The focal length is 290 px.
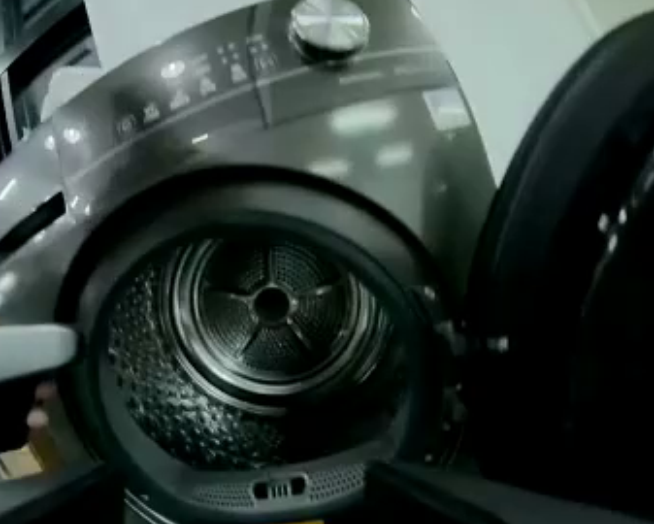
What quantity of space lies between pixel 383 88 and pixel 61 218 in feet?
1.060

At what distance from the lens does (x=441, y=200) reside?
0.843 feet

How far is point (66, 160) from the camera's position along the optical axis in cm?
21.4

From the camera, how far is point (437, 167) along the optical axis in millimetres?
256

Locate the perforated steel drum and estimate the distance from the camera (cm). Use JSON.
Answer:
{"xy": [259, 311], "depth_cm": 71.7}

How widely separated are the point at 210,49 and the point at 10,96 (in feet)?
7.867

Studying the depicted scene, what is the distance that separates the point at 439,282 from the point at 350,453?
0.812 ft

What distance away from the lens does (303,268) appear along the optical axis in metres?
0.724

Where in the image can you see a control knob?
[330,20]

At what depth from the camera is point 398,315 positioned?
0.277m

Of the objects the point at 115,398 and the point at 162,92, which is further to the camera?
the point at 115,398

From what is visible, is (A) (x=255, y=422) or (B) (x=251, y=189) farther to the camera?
(A) (x=255, y=422)

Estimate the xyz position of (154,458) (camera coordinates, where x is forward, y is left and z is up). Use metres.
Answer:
(0.294, 0.225, -0.271)

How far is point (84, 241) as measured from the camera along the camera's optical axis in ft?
0.718

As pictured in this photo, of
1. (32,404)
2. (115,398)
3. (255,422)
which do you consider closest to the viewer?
(32,404)

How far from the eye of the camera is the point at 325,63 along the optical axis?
24.1cm

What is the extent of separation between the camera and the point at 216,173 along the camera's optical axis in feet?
0.770

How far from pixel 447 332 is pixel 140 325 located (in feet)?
2.063

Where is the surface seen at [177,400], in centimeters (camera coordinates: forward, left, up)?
(60.7, 36.2, -34.5)
